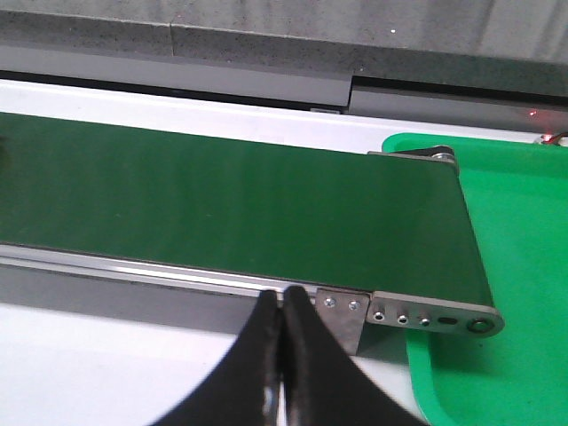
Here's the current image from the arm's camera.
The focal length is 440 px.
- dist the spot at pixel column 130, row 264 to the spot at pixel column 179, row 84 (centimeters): 34.6
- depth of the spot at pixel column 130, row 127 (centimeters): 39.3
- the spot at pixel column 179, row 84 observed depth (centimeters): 56.9
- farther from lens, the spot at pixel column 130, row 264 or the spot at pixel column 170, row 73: spot at pixel column 170, row 73
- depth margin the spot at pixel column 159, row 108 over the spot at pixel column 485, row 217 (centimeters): 12.4
